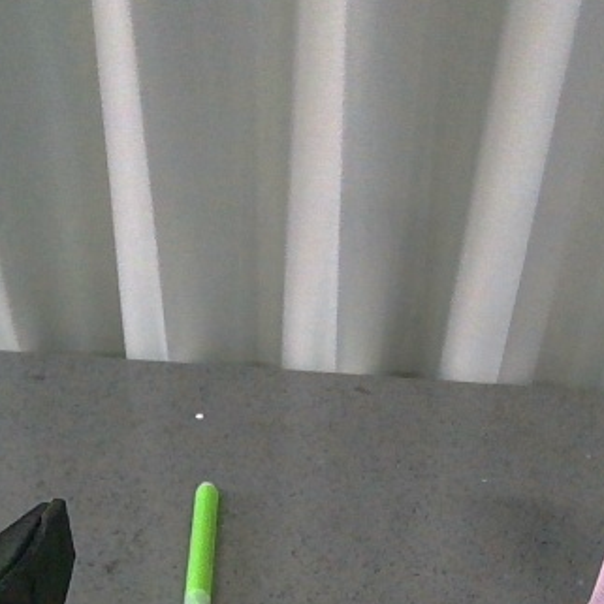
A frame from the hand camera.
Would a move to the left bring the gripper in line with the green marker? Reply YES or NO.
YES

In this camera frame, is the green marker above or below where the gripper is pointing, i.e. should it move up or down?
Go down to aim at the green marker.

how far do I still have to push forward to be even with the green marker
I need it in cm.
Around 25.7 cm to go.

